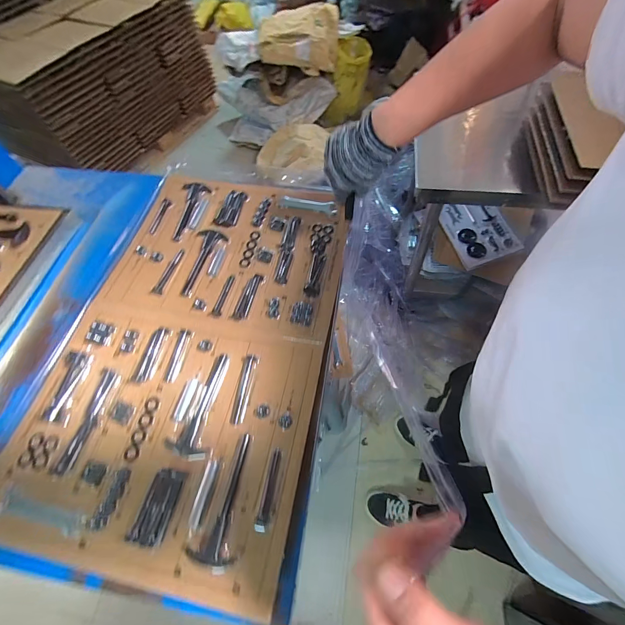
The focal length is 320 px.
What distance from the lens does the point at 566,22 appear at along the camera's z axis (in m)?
0.279

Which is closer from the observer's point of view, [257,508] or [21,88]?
[257,508]

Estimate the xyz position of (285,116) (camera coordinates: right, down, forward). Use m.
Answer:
(-0.175, -1.360, 2.136)

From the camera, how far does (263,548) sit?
37.3 cm

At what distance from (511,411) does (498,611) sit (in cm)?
119.9

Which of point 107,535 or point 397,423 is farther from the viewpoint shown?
point 397,423

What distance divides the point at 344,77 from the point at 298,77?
12.83 inches

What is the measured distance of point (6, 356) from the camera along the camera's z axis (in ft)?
1.826

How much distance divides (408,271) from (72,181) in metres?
1.157

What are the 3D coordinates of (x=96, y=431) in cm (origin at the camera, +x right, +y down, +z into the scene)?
(-29.2, 15.9, 45.7)

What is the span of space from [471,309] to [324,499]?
106.1 cm

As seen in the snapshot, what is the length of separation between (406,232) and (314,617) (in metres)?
1.492

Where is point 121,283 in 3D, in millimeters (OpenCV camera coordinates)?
(-325, -53, 561)

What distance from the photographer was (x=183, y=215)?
61.4 centimetres

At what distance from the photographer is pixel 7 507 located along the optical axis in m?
0.425

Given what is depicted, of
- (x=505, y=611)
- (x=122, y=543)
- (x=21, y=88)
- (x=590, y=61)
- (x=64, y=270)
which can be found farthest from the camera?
(x=21, y=88)

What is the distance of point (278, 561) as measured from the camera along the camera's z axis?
369 mm

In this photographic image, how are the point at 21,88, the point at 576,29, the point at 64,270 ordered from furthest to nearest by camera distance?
1. the point at 21,88
2. the point at 64,270
3. the point at 576,29

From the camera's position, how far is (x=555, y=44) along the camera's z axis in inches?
11.66

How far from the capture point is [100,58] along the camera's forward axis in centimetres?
206.6

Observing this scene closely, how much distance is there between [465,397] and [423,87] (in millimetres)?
416

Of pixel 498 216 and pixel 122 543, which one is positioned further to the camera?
pixel 498 216

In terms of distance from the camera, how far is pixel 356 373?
4.635 feet
